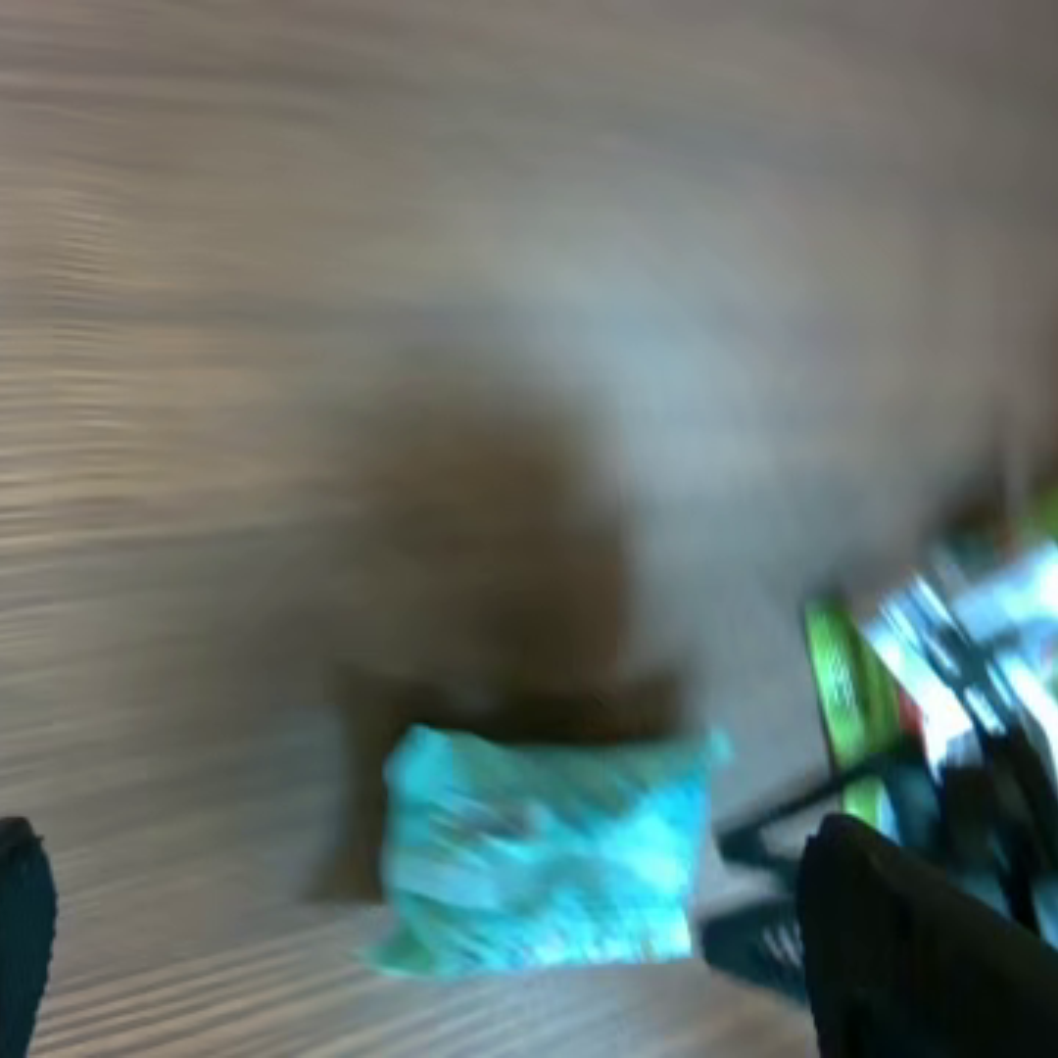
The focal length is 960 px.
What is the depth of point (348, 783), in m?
0.280
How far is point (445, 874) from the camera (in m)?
0.269
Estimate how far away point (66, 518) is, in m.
0.230
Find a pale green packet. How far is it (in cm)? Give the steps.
Pixel: (542, 841)
Endpoints: (546, 966), (549, 749)
Apparent size = sqrt((549 - 546)^2 + (966 - 749)^2) = 217 px
Actual size ≈ 6.5 cm
Distance = focal length * actual size / apparent size = 960 * 6.5 / 217 = 28.8 cm
